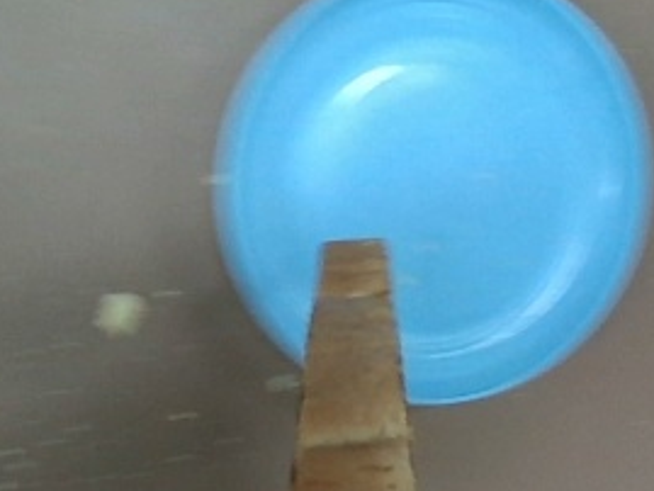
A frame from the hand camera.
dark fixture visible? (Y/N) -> N
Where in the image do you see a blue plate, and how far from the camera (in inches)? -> 436,176, 17.7 in
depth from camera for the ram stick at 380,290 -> not in the image
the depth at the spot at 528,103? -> 17.7 in
